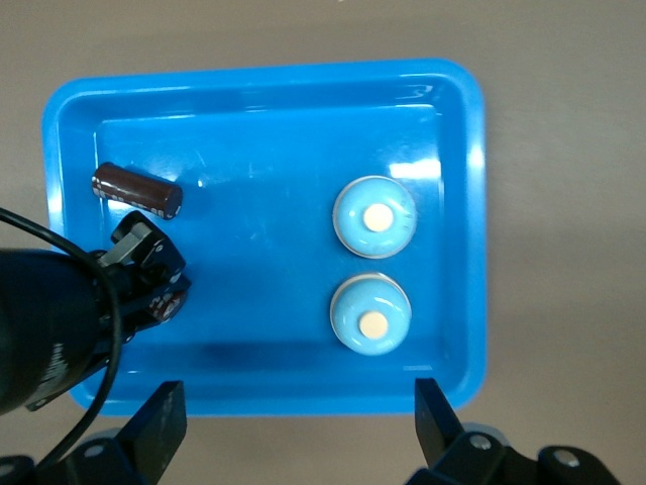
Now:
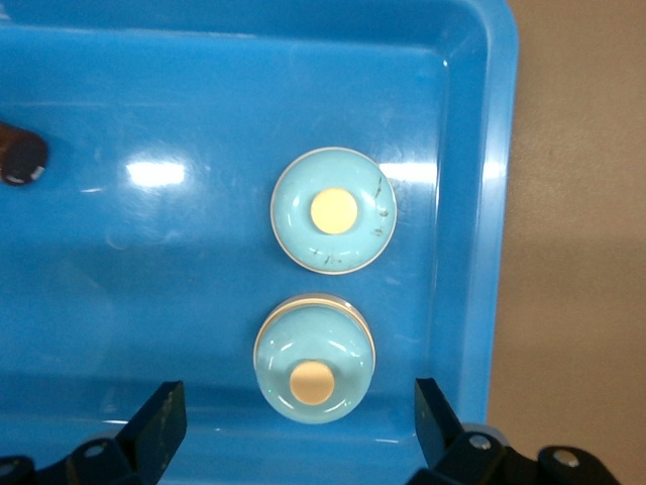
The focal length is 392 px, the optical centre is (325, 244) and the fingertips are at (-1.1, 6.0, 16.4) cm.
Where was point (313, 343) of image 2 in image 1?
[371, 302]
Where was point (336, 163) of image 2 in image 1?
[375, 187]
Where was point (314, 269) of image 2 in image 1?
[367, 255]
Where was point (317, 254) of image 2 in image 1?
[369, 245]
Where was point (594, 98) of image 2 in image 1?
[538, 124]
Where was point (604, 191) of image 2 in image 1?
[554, 186]
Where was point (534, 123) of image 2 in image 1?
[501, 145]
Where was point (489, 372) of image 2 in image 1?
[485, 322]
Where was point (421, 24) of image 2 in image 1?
[420, 91]
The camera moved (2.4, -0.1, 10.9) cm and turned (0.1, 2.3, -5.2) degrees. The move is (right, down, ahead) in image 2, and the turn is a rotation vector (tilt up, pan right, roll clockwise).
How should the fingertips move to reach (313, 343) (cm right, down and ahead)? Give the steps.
Same point in image 1: (371, 302)
Lens distortion: small
Corrected for the turn = (371, 302) rotated by (-0.1, -2.3, 5.2) degrees = (350, 306)
Disparity in x = 350 − 313 = 37 px
Pixels from centre = 350 − 325 = 25 px
Depth = (focal length × move right − pixels from centre × move ahead) / disparity = (392 × 2.4 − 25 × 10.9) / 37 = (940.8 − 272.5) / 37 = 668.3 / 37 = 18.1 cm
Right of the camera = (x − centre x) × depth / focal length = (313 − 325) × 18.1 / 392 = -0.6 cm
Down from the camera = (y − centre y) × depth / focal length = (343 − 244) × 18.1 / 392 = 4.6 cm
From the fingertips = (right, down, depth) − fingertips = (-0.6, 4.6, 18.1) − (-1.1, 6.0, 16.4) = (0.5, -1.4, 1.7) cm
Would the fingertips close on that exact spot? no
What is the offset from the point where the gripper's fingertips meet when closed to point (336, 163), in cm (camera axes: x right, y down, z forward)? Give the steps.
Same point in image 1: (375, 187)
Lens distortion: small
Corrected for the turn = (375, 187) rotated by (-0.1, -2.3, 5.2) degrees = (364, 192)
Disparity in y = 192 − 163 = 29 px
Pixels from centre = 192 − 244 = -52 px
Depth = (focal length × move down − pixels from centre × move ahead) / disparity = (392 × (-0.1) − (-52) × 10.9) / 29 = (-39.2 − (-566.8)) / 29 = 527.6 / 29 = 18.2 cm
Right of the camera = (x − centre x) × depth / focal length = (336 − 325) × 18.2 / 392 = 0.5 cm
Down from the camera = (y − centre y) × depth / focal length = (163 − 244) × 18.2 / 392 = -3.8 cm
From the fingertips = (right, down, depth) − fingertips = (0.5, -3.8, 18.2) − (-1.1, 6.0, 16.4) = (1.6, -9.8, 1.8) cm
Would the fingertips close on that exact spot? no
